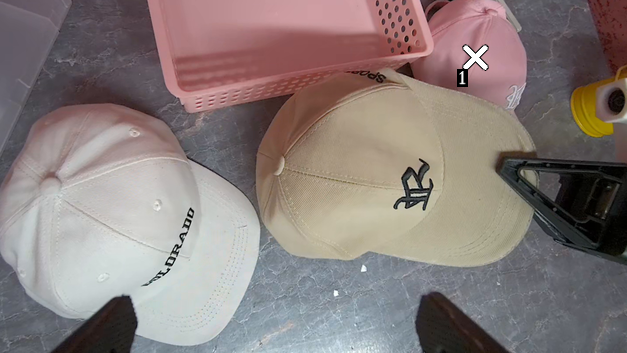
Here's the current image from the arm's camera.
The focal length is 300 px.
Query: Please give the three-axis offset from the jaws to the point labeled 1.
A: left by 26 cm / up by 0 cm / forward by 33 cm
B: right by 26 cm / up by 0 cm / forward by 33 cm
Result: B: right by 26 cm / up by 0 cm / forward by 33 cm
